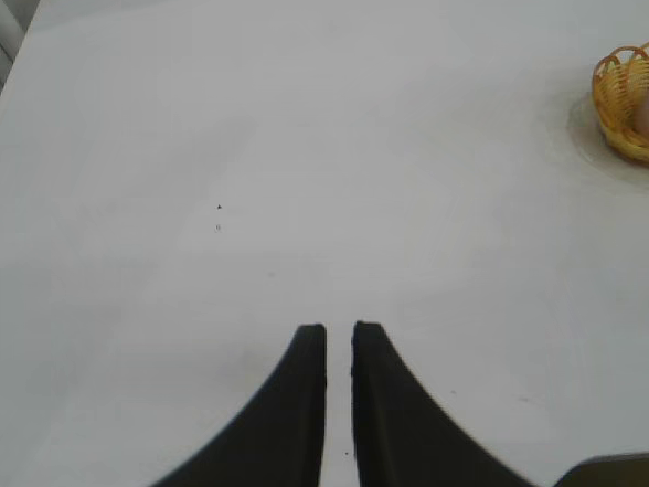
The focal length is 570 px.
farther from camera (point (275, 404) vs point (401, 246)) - Point (401, 246)
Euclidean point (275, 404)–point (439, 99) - 0.415 m
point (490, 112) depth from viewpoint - 0.456 m
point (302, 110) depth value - 0.457 m
